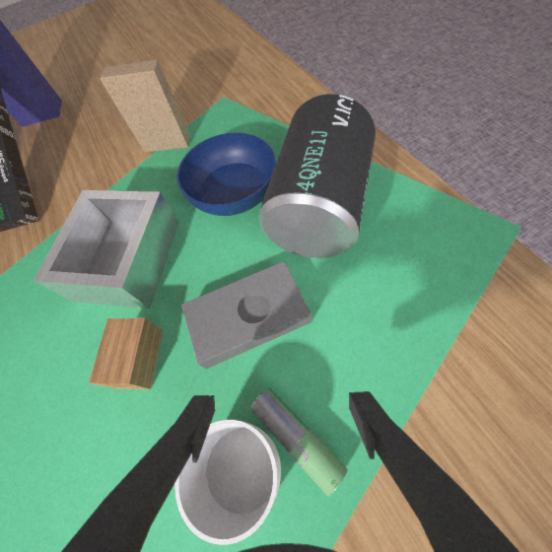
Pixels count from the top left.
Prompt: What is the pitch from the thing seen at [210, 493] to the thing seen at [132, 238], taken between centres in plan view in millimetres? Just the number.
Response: 195

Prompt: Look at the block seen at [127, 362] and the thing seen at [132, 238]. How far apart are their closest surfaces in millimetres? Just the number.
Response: 18

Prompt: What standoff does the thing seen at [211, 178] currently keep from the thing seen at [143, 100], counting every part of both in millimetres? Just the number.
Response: 40

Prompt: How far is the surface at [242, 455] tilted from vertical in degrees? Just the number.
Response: 90

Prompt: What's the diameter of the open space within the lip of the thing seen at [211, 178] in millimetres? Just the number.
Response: 87

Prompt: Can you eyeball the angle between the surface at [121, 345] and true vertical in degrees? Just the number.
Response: 90

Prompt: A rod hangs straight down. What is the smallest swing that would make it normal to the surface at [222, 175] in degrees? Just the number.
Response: 0

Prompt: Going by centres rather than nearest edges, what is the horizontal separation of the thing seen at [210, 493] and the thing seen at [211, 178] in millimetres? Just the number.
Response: 235

